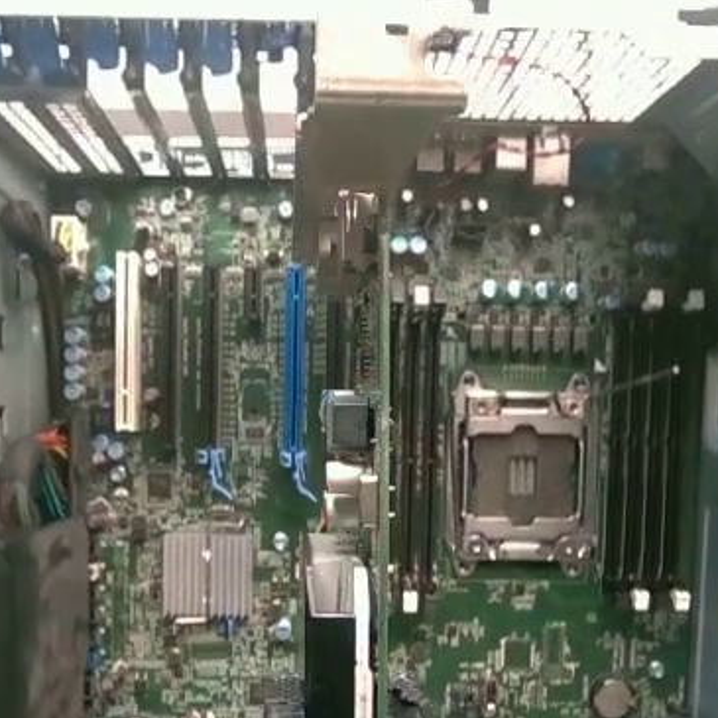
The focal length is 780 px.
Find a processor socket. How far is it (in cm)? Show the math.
Pixel: (524, 457)
Opposite edges: (524, 392), (524, 561)
Apparent size = 561 - 392 = 169 px
True size ≈ 8.5 cm
Depth = focal length · true size / apparent size = 780 · 8.5 / 169 = 39.2 cm
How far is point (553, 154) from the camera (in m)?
0.352
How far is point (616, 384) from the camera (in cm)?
38.9
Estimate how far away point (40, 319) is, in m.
0.376
